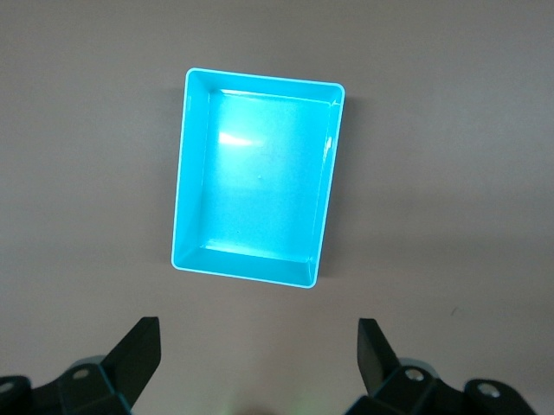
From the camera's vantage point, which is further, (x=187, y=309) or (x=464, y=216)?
(x=187, y=309)

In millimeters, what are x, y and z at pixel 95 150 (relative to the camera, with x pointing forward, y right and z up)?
(634, -350, 115)

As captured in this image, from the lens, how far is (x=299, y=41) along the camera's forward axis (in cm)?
57.9

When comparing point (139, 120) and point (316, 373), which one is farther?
point (316, 373)

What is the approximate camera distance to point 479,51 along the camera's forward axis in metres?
0.563

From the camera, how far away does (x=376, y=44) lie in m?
0.572

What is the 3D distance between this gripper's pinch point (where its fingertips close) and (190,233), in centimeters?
46.7

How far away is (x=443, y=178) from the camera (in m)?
0.600

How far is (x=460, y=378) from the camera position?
659 millimetres

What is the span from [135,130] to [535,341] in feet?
2.815

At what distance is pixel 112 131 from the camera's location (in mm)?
626

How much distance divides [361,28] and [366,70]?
70mm

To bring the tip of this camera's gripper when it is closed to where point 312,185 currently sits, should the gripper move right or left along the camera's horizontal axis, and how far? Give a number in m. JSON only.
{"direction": "right", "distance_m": 0.070}

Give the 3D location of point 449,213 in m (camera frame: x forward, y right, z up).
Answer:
(0.609, 0.310, -0.005)

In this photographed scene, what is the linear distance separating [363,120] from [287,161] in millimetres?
153

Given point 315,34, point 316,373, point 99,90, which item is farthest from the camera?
point 316,373

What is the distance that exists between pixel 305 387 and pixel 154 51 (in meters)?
0.712

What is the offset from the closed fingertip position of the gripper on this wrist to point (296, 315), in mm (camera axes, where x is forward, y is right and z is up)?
(496, 43, -143)

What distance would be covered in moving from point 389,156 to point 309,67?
0.212m

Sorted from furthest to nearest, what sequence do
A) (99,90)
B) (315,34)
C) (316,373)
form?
(316,373), (99,90), (315,34)

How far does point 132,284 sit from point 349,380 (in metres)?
0.478

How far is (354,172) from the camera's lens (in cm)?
60.9

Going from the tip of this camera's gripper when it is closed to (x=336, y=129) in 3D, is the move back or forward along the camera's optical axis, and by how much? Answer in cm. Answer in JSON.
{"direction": "forward", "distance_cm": 35.0}

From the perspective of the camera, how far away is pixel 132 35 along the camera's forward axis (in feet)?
1.953

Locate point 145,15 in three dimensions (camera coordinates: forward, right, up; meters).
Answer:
(0.589, -0.237, 0.346)

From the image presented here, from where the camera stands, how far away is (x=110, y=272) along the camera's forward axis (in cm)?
67.1

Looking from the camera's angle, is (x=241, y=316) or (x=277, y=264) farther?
(x=241, y=316)
